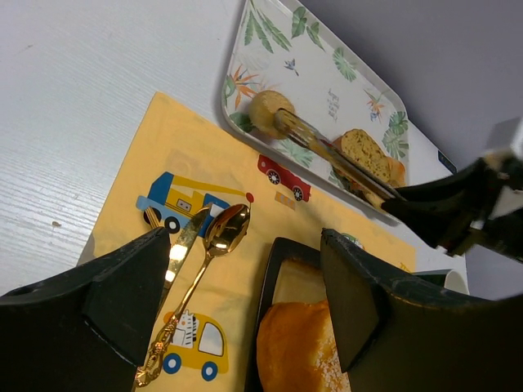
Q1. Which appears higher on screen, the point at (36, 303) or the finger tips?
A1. The finger tips.

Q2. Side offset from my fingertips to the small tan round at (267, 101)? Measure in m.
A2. 0.019 metres right.

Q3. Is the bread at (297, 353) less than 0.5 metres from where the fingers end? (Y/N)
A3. Y.

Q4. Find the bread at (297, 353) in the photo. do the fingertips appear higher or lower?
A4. Higher.

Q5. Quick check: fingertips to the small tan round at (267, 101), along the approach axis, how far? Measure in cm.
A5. 27.2 centimetres.

